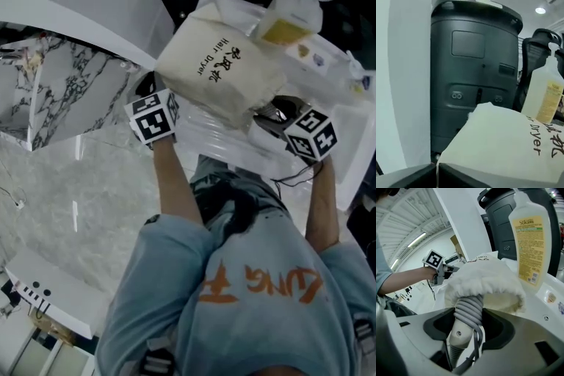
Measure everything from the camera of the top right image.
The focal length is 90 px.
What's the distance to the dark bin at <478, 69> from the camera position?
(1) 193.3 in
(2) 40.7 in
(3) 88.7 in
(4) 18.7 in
(4)
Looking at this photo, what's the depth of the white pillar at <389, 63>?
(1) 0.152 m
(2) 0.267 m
(1)
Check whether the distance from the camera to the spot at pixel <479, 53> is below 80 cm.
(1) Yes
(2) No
(1)
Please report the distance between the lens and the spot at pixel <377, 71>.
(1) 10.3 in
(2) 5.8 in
(2)
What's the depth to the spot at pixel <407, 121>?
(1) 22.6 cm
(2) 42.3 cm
(1)
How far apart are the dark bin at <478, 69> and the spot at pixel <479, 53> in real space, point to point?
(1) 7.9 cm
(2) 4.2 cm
(1)
